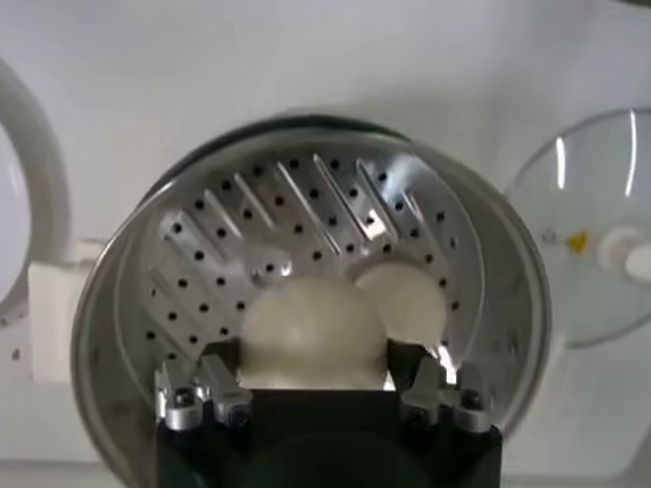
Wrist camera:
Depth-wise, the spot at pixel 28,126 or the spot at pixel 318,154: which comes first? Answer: The spot at pixel 318,154
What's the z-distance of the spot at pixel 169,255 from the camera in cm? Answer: 29.9 cm
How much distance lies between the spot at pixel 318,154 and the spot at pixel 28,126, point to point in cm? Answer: 28.5 cm
